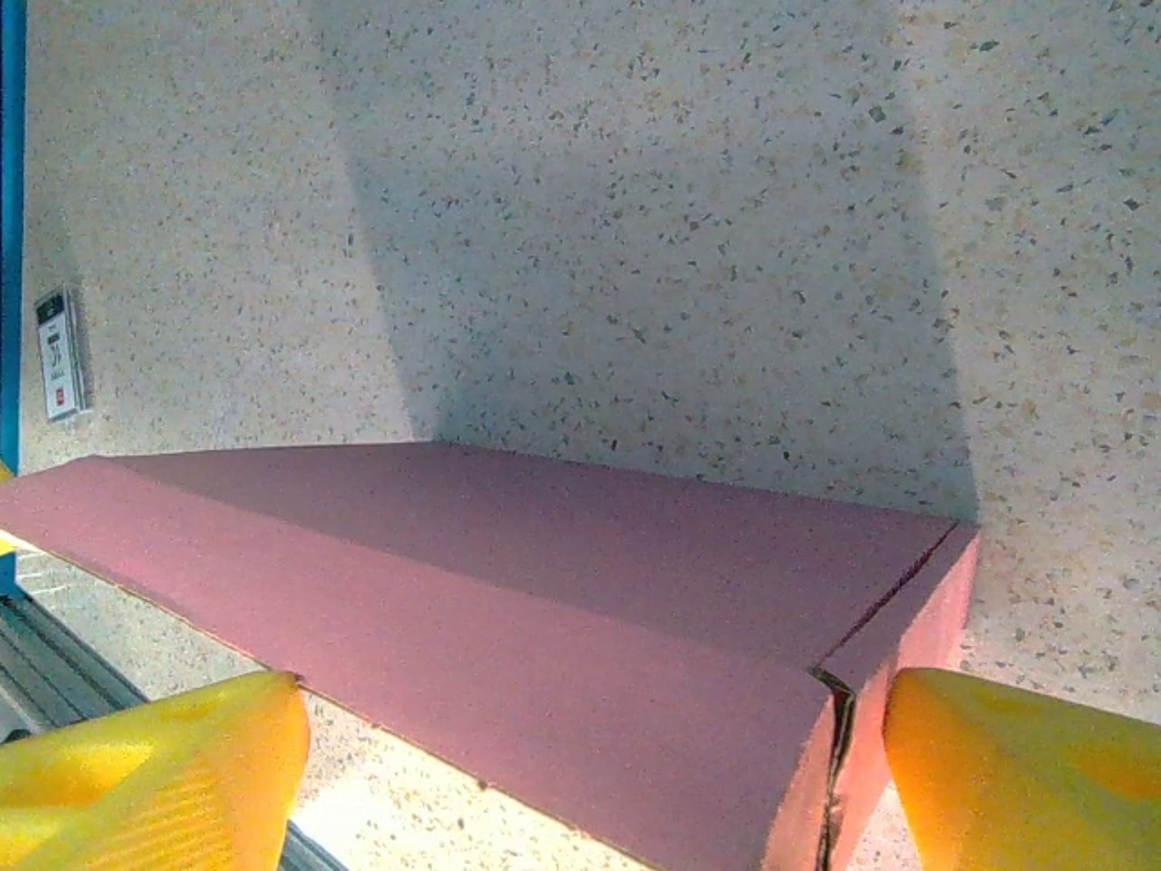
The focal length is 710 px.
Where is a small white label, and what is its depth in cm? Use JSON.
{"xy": [60, 351], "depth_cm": 48.0}
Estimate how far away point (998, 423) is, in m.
0.178
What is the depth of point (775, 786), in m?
0.071
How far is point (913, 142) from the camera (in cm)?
18.6
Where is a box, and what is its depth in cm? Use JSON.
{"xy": [545, 599], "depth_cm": 11.1}
